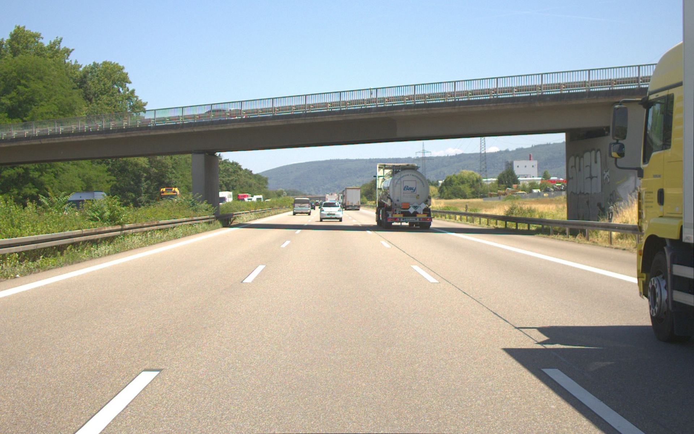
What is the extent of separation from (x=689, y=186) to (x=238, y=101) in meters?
60.1

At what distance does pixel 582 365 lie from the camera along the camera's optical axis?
11.5 m

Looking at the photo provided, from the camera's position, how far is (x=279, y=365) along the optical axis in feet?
37.6

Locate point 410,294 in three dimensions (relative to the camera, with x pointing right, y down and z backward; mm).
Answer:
(1080, 1327, -20245)

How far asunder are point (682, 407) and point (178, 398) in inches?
151

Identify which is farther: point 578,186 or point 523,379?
point 578,186

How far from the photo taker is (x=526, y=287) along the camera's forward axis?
21.8 meters

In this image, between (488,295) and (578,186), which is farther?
(578,186)

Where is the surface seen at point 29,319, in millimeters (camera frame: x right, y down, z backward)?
(-3982, 1339, -15636)

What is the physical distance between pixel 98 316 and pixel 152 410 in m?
7.43

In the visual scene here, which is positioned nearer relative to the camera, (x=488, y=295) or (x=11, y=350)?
(x=11, y=350)

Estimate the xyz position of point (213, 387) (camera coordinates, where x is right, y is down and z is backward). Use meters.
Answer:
(-1.07, 1.42, -10.09)

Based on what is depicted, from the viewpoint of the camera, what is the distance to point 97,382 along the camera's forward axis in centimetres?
1034

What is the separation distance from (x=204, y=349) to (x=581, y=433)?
17.3 feet

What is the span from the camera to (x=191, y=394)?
9721 millimetres

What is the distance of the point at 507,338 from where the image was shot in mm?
13774

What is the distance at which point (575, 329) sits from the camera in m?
14.8

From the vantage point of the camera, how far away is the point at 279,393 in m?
9.86

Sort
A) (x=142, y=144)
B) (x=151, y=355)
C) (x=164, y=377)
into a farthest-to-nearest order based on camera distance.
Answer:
(x=142, y=144), (x=151, y=355), (x=164, y=377)

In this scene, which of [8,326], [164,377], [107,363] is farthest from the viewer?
[8,326]

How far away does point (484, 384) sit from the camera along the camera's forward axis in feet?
33.8

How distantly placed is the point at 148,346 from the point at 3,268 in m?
10.9

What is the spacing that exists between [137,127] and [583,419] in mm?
70662
